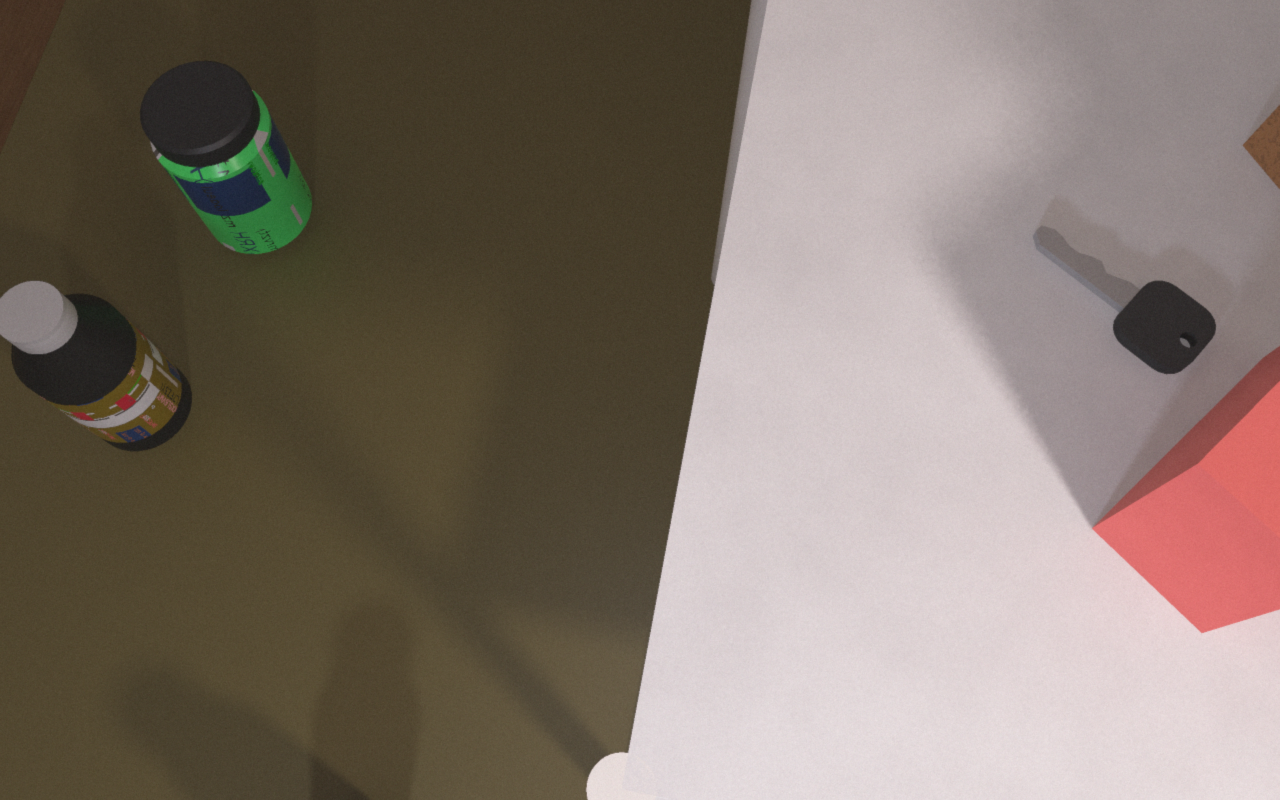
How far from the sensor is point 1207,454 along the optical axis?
0.647 feet

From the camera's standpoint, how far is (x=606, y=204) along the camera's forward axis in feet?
2.077

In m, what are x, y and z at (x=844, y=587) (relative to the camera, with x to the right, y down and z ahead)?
(0.045, 0.041, 0.237)

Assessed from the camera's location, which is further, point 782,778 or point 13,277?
point 13,277

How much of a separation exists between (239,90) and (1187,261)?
1.457ft

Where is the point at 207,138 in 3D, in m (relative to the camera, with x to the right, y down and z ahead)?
(-0.210, -0.127, 0.526)

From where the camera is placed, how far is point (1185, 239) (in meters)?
0.268

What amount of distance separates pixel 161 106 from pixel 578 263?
228 millimetres

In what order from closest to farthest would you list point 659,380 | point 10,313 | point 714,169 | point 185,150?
1. point 10,313
2. point 185,150
3. point 659,380
4. point 714,169

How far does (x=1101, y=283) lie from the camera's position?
0.261m

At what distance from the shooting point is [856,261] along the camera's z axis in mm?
266

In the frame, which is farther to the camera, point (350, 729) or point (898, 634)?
point (350, 729)

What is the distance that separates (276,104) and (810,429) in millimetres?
516

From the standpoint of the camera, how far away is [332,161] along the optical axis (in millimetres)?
642

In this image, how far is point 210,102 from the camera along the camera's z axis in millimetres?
533

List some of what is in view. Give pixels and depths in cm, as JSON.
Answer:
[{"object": "jar", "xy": [226, 156], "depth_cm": 53.4}]

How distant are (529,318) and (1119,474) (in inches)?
15.89

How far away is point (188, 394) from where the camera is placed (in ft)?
1.918
